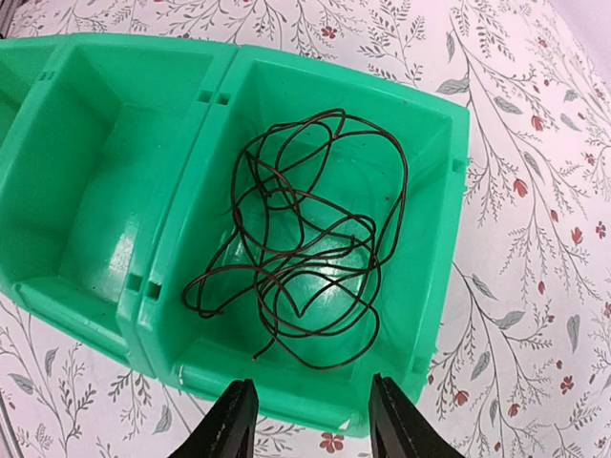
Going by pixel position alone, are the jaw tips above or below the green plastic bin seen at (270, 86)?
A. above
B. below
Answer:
B. below
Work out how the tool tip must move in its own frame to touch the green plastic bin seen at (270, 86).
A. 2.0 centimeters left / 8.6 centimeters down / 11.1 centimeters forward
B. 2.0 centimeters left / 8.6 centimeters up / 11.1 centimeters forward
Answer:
B. 2.0 centimeters left / 8.6 centimeters up / 11.1 centimeters forward
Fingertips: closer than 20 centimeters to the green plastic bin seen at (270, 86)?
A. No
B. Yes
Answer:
B. Yes
